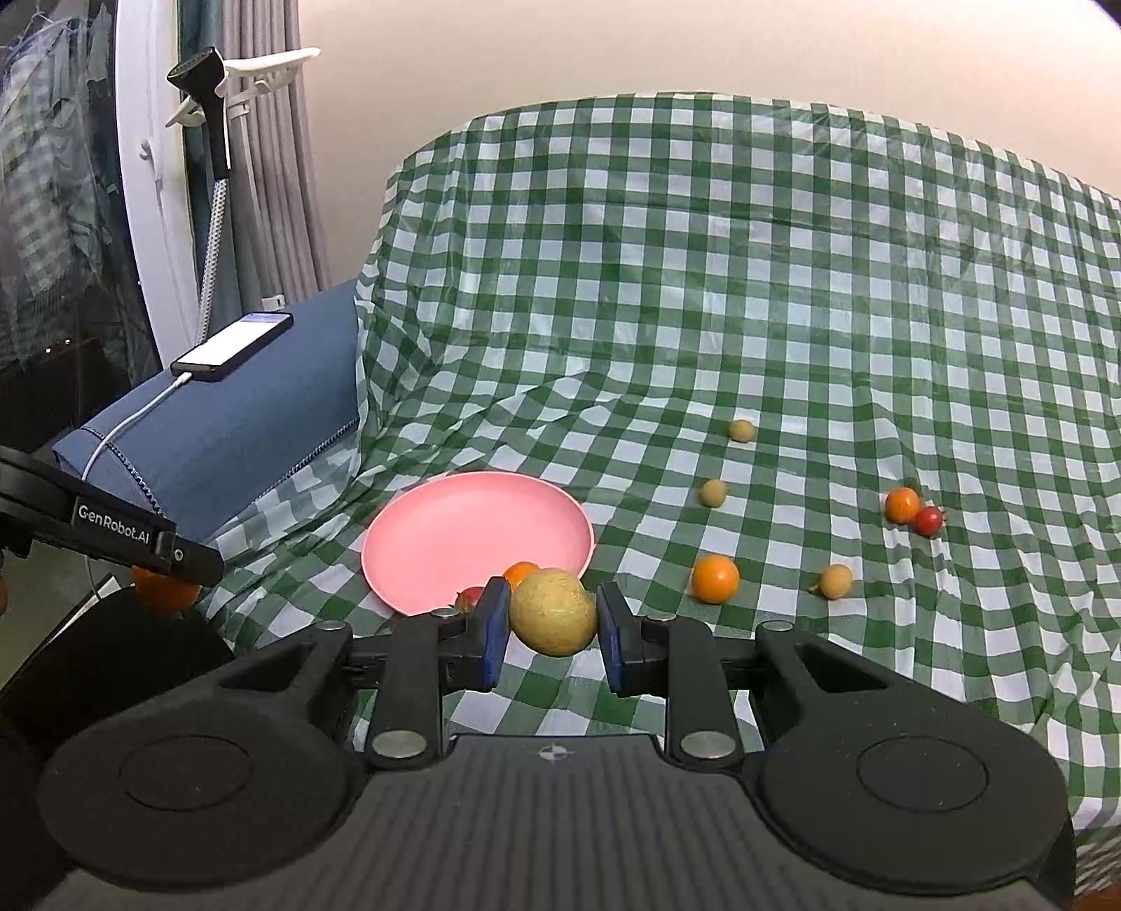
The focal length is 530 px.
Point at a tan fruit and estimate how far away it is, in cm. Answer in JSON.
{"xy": [554, 612], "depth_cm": 12.4}
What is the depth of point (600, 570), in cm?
43.4
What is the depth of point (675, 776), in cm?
5.2
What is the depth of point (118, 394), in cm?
155.9
